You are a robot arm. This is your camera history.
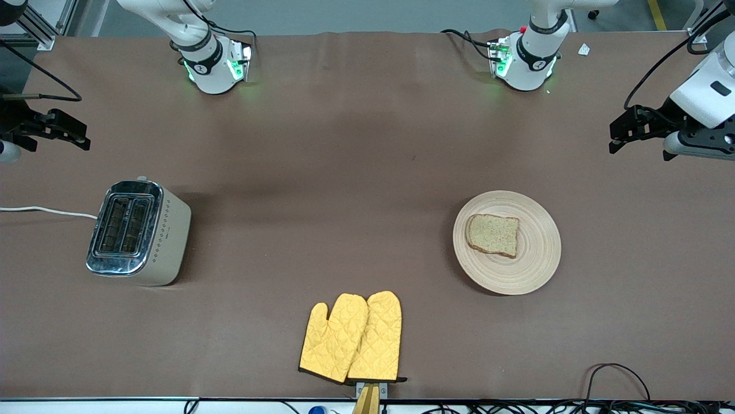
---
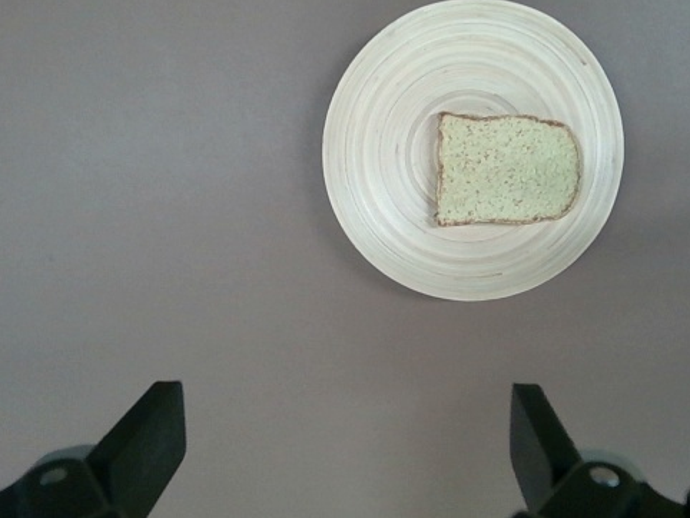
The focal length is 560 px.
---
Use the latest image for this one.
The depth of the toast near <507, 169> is 561 millimeters.
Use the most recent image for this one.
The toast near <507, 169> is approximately 141 millimeters in width.
